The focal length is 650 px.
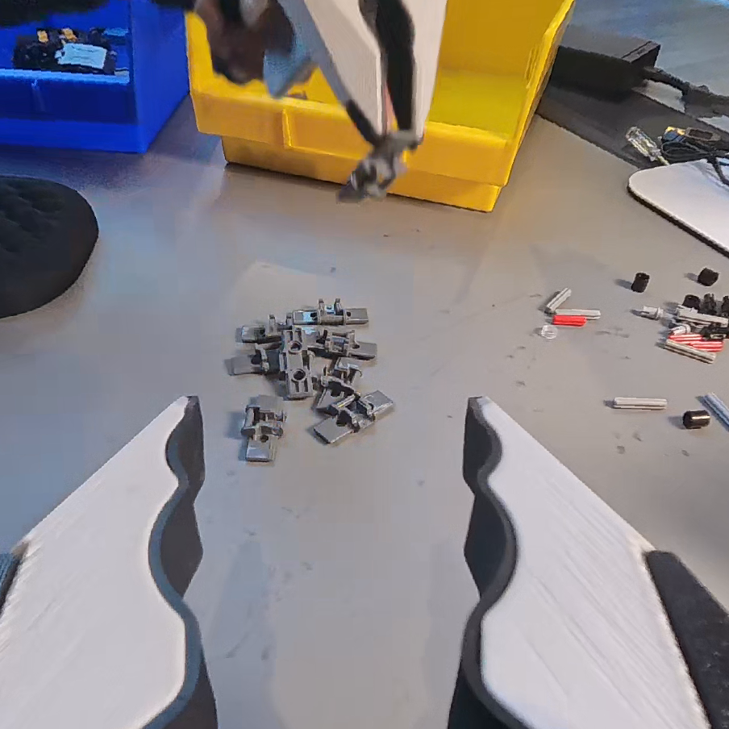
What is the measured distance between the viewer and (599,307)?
36.1 centimetres

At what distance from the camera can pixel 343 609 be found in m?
0.21

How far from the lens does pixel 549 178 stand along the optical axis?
48.1 cm

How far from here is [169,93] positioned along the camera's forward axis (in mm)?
524

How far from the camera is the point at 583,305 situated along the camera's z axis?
14.27 inches

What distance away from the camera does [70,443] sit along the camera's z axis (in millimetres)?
262

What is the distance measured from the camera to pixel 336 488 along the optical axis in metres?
0.25

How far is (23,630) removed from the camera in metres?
0.07
